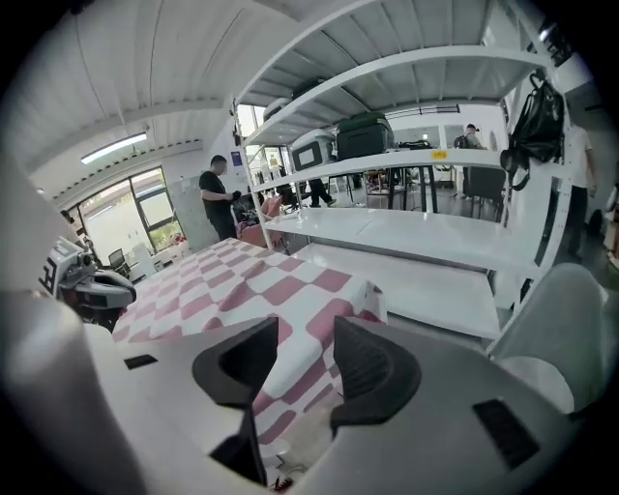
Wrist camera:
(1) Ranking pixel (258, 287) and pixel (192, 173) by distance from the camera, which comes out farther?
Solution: pixel (192, 173)
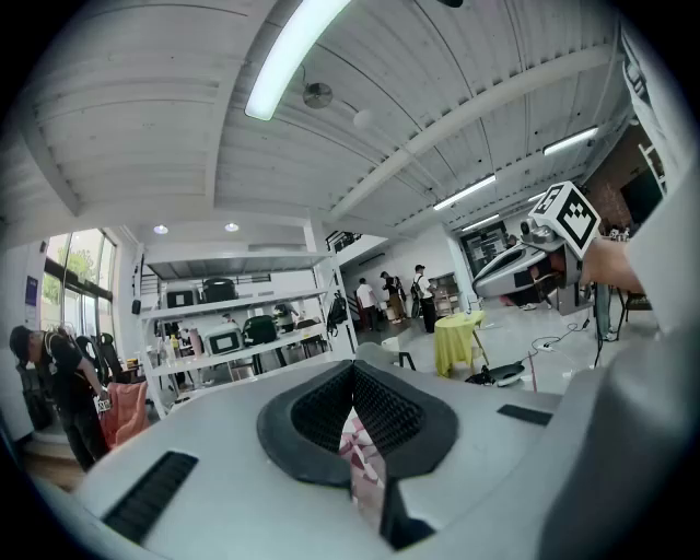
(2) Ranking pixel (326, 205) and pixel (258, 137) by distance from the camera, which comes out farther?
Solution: pixel (326, 205)
